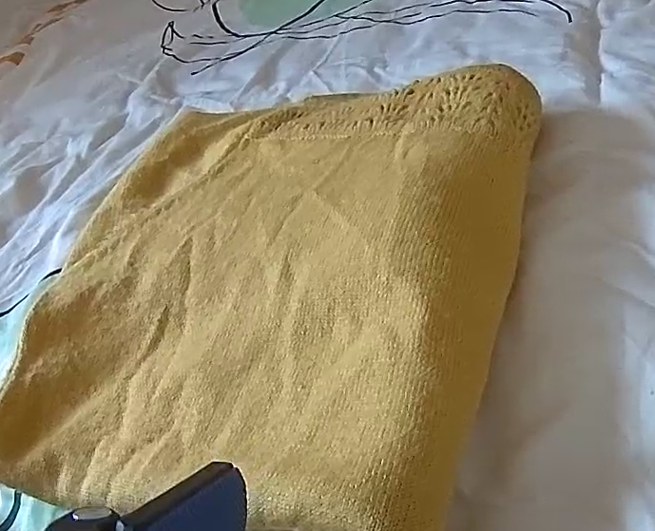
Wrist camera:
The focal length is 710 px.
1. is the sweater near <292, 303> more distant from the lens than point <181, 516>
Answer yes or no.
yes
2. Determine the additional camera distance of point <67, 211> over point <295, 406>. Give it in cm. Reply in plain English.
19.8cm, approximately.
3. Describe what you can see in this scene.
A folded mustard-yellow knitted item with a lacy, openwork edge lies on a rumpled white cover. The cover has black line drawings and patches of pale green and orange-brown. A dark gripper part pokes in at the bottom of the picture.
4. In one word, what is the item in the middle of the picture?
Knitwear
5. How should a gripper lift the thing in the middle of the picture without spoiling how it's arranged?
Gently pinch all the folded layers together.
6. Using depth, how far is point <67, 211> from the sweater near <292, 303> (cm)? Reply in plain English.
They're about 22.6cm apart.
